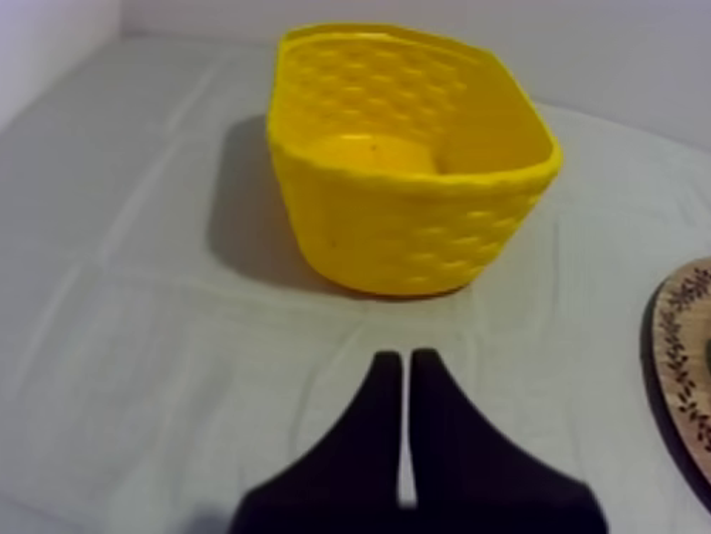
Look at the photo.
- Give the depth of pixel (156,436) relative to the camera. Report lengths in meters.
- Looks like 0.283 meters.
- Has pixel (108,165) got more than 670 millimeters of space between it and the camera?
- nope
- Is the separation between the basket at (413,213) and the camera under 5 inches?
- nope
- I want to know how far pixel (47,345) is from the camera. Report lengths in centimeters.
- That's 31.6 centimeters.
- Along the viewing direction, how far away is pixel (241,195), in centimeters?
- Depth: 45.3 centimeters.
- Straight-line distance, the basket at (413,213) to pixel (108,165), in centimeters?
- Best guess: 31.3 centimeters.
